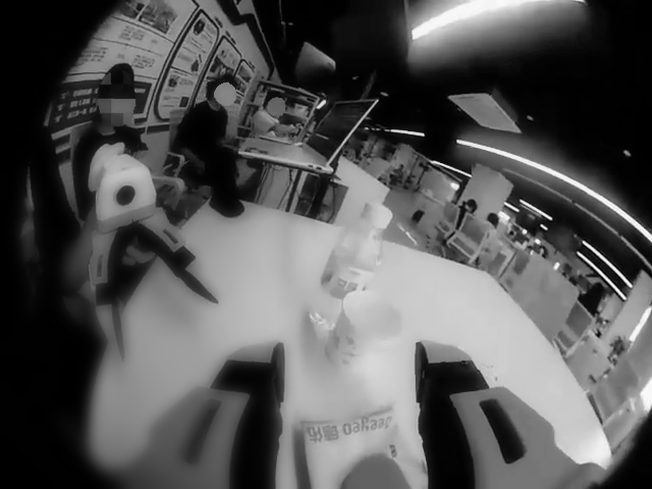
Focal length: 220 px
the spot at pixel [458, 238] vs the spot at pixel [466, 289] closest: spot at pixel [466, 289]
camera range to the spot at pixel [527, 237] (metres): 2.54
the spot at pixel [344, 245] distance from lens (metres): 0.23
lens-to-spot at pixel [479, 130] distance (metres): 3.27
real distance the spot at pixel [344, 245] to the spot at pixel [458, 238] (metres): 2.98
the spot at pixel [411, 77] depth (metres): 2.72
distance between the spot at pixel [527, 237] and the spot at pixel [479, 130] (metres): 2.32
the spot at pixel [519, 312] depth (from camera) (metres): 0.65
